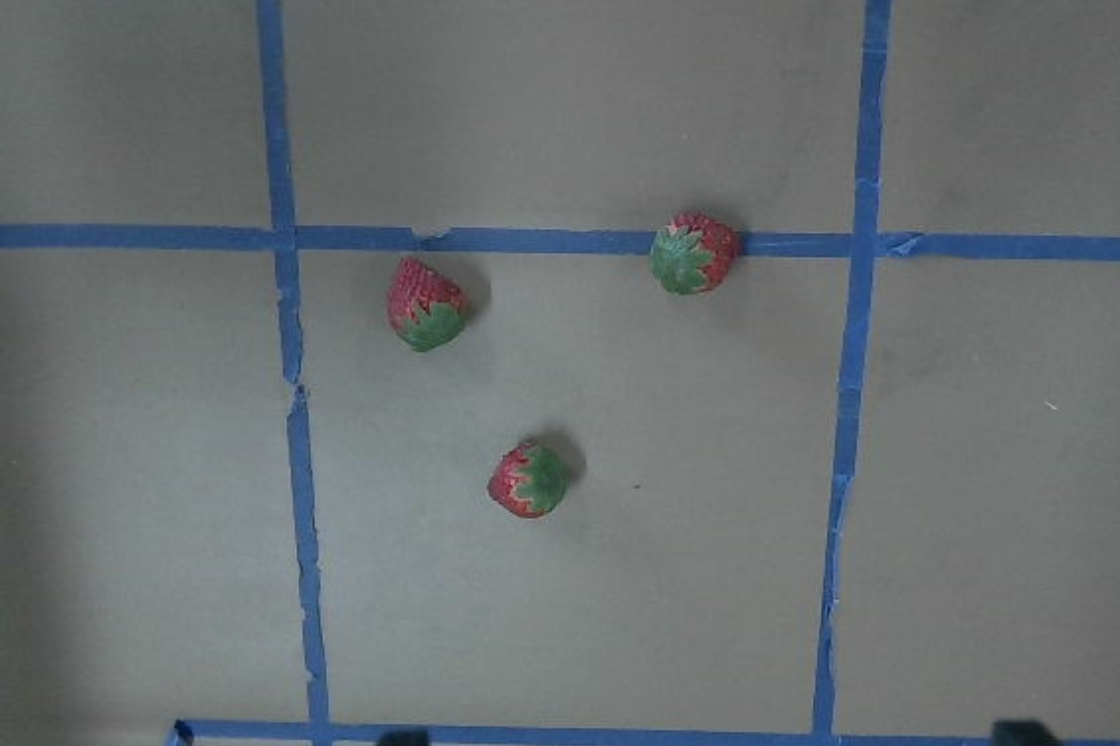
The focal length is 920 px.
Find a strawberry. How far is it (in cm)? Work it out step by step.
Location: (424, 303)
Edges: (390, 287), (458, 331)
Apparent size = √((458 - 390)² + (331 - 287)²) = 81 px
Real size ≈ 3.2 cm
Distance = focal length · real size / apparent size = 920 · 3.2 / 81 = 36.3 cm
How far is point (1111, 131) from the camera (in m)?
0.368
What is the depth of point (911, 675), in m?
0.431
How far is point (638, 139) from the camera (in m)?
0.373
